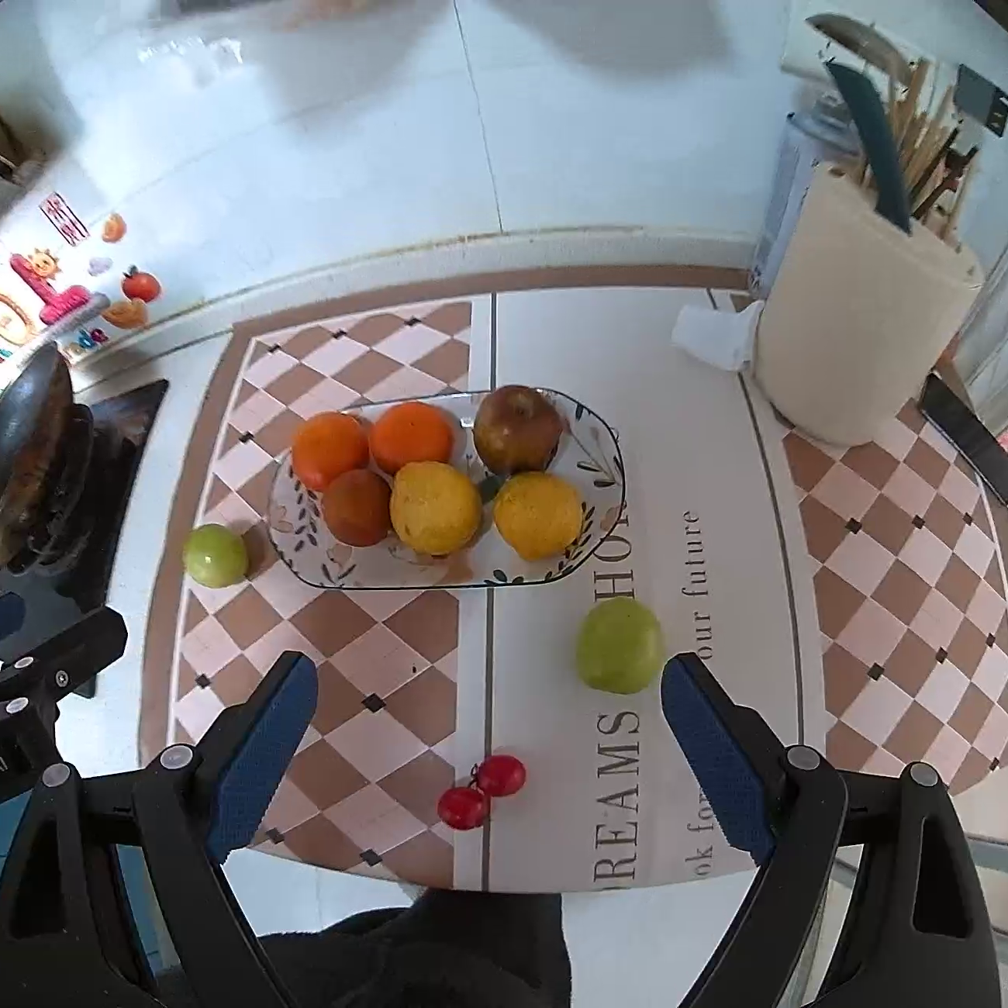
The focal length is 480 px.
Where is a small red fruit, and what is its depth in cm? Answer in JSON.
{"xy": [462, 806], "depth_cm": 26.8}
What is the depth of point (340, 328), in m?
0.471
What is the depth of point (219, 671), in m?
0.350
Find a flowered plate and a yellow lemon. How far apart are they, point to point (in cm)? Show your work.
Flowered plate: at (588, 460), depth: about 35.2 cm
Yellow lemon: at (436, 505), depth: about 30.1 cm
Difference in the image plane: about 11.4 cm
Depth difference = 35.2 - 30.1 = 5.1 cm
Distance = sqrt(difference in the image plane^2 + depth difference^2) = sqrt(11.4^2 + 5.1^2) = 12.5 cm
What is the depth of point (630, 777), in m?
0.279
